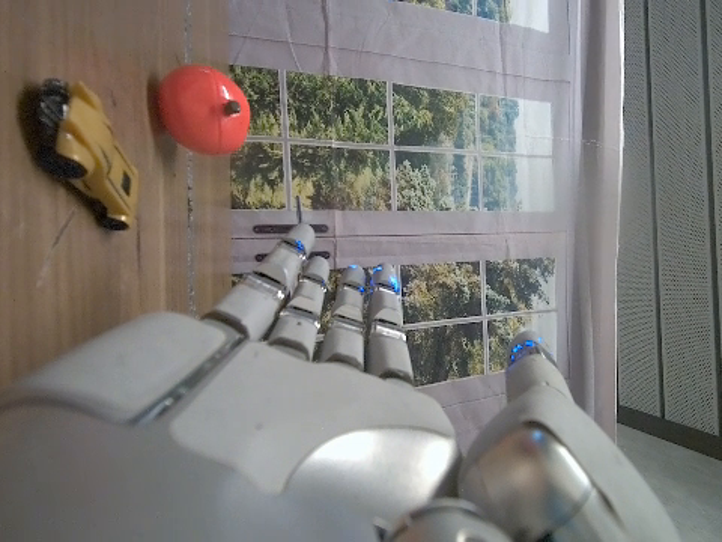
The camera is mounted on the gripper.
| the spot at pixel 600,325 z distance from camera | 625 mm |
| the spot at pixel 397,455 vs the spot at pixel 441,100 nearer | the spot at pixel 397,455 |
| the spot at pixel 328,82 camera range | 604 mm |
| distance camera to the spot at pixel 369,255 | 597 mm |
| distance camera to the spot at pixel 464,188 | 612 mm |
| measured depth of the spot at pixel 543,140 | 624 mm |
